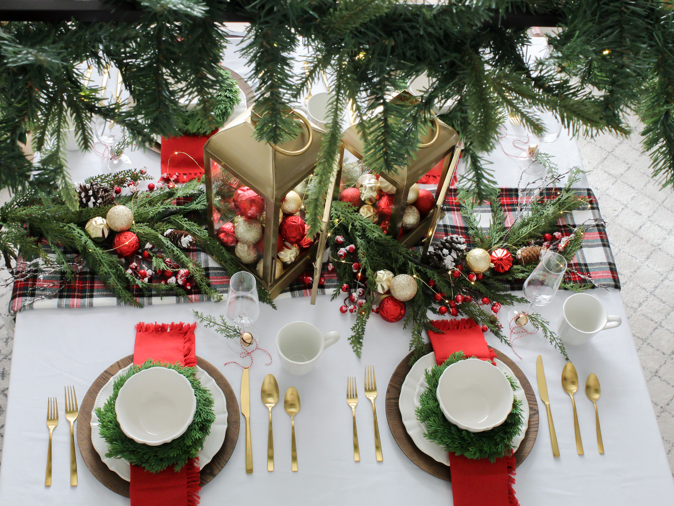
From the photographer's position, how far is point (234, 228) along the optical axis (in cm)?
105

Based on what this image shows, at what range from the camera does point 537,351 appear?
104cm

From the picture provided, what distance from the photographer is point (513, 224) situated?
1.20 m

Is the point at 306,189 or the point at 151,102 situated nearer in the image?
the point at 151,102

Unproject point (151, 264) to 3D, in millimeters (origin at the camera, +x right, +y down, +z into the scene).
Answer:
(-418, 26, 1085)

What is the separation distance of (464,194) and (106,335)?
0.78m

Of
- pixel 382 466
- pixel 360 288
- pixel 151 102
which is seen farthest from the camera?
pixel 360 288

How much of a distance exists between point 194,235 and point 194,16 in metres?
0.69

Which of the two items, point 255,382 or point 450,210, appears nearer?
point 255,382

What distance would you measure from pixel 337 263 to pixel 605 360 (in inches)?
24.2

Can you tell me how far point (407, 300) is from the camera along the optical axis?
1.05 m

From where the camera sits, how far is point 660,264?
6.59 ft

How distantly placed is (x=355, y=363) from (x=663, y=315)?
153cm

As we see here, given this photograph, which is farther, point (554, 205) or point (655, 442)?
point (554, 205)

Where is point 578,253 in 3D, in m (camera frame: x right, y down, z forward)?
(0.59, 0.00, 1.17)

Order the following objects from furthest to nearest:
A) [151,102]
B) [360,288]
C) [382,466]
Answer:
[360,288]
[382,466]
[151,102]

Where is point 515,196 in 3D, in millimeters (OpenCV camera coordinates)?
(460, -146, 1245)

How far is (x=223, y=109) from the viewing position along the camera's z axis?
3.87 ft

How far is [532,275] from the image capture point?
1053 millimetres

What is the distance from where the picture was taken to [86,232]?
1.05 m

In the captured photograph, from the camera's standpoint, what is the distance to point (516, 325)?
1064mm

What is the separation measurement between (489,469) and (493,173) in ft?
2.40

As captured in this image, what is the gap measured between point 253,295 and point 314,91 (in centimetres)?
71
